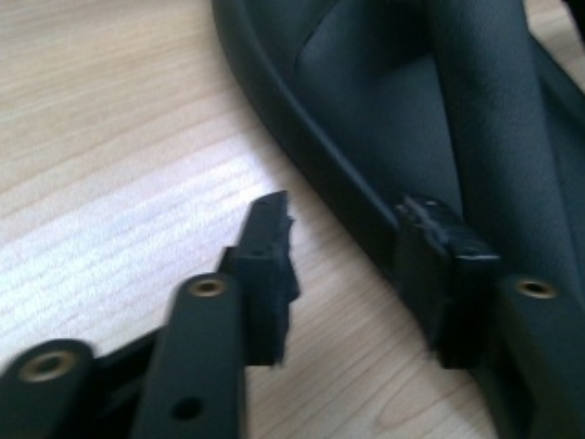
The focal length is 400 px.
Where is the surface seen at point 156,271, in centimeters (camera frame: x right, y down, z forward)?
(-4.3, 1.6, 12.6)

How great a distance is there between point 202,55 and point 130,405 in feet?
0.42

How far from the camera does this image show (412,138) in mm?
143

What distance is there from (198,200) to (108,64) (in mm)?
60

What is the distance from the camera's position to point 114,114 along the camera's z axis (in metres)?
0.14

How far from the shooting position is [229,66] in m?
0.15

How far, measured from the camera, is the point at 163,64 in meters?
0.15

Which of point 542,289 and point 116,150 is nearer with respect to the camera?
point 542,289

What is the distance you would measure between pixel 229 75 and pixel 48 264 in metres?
0.09

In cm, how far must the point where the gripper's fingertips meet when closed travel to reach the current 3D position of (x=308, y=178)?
2.9

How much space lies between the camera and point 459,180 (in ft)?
0.35

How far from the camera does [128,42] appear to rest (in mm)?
148

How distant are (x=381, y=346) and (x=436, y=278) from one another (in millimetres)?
62

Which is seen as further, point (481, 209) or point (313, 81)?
point (313, 81)

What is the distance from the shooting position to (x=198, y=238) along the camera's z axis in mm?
131

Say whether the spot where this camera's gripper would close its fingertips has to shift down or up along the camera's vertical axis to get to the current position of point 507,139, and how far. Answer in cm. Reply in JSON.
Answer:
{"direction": "up", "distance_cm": 2.3}

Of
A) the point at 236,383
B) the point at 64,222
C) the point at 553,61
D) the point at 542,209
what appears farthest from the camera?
the point at 553,61

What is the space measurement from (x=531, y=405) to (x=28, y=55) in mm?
174

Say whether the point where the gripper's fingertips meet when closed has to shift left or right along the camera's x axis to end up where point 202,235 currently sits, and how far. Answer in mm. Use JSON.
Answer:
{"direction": "left", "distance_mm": 43}

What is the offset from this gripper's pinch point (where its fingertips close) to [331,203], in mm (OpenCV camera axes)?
(-1, -7, 19)

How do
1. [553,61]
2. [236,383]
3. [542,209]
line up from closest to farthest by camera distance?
[236,383]
[542,209]
[553,61]

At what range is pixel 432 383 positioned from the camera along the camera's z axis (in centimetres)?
13.1

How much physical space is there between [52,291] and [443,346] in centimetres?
11.0

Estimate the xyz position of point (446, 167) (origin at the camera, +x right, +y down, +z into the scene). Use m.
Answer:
(0.057, -0.019, 0.143)

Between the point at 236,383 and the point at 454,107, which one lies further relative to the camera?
the point at 454,107

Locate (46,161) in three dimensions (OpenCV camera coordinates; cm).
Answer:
(-7.9, -1.9, 13.0)

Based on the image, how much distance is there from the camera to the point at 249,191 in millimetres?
139
